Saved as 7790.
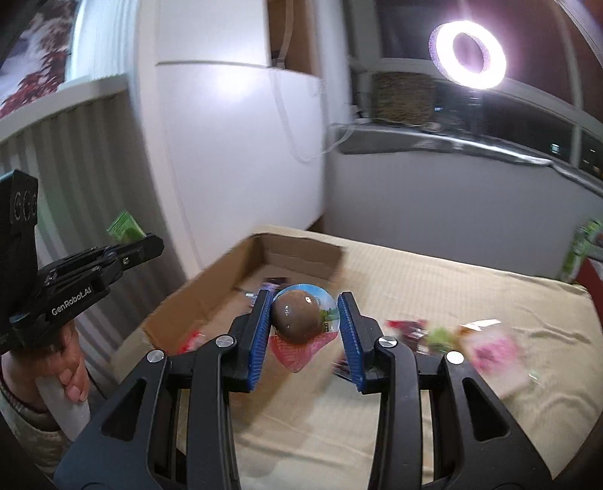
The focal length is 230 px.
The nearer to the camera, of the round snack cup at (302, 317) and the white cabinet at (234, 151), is the round snack cup.
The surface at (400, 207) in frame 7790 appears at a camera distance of 772 mm.
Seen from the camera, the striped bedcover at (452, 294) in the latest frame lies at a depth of 296 mm.
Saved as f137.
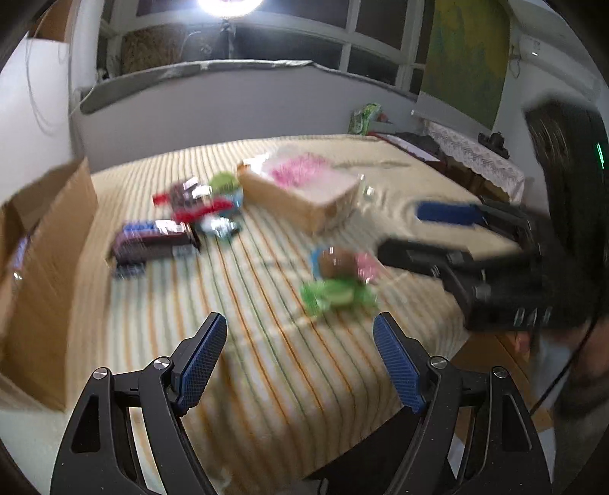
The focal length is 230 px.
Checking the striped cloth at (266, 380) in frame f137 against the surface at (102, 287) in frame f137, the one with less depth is the striped cloth at (266, 380) in frame f137.
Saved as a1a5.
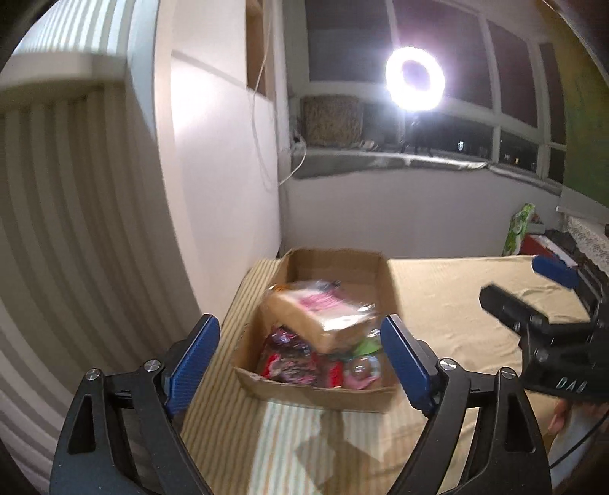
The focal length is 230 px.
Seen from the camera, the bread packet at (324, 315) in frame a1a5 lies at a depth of 237 mm.
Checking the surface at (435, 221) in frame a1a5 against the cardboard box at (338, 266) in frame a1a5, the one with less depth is the cardboard box at (338, 266) in frame a1a5.
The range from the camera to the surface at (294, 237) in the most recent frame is 912 mm.
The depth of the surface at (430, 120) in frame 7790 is 1065 mm.
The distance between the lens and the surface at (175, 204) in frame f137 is 178 mm.
